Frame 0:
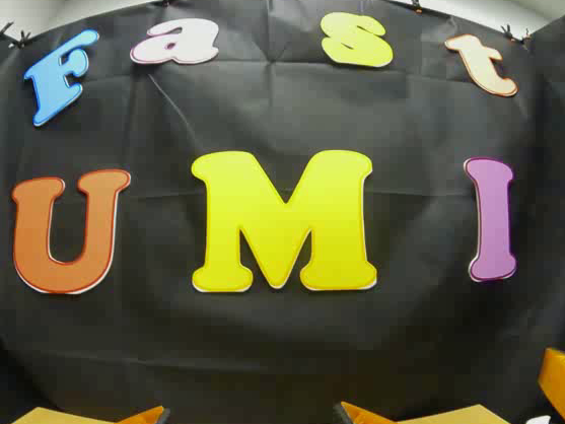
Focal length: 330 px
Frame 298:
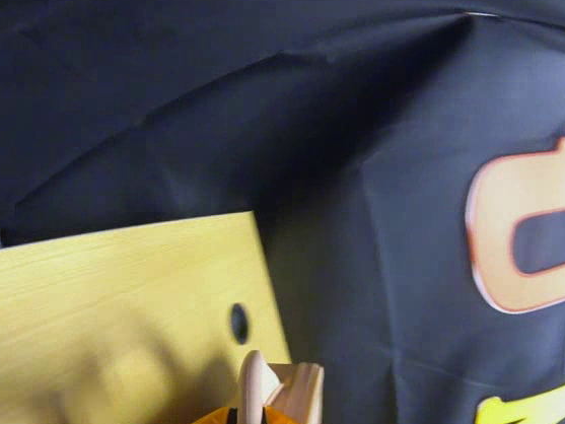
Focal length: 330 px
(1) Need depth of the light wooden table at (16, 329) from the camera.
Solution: around 8 centimeters
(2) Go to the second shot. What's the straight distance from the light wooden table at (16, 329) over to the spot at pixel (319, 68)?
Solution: around 40 centimeters
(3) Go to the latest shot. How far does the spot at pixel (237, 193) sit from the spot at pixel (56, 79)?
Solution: around 29 centimeters
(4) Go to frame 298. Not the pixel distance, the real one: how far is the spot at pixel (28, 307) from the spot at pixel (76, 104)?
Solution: around 34 centimeters
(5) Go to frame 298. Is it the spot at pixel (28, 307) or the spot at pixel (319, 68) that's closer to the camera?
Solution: the spot at pixel (28, 307)
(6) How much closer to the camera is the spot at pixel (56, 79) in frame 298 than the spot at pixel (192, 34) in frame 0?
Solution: 40 centimeters
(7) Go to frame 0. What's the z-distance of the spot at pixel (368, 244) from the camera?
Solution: around 59 centimeters
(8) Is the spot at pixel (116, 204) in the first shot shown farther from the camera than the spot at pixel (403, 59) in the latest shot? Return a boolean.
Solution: true
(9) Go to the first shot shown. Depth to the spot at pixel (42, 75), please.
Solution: around 63 centimeters
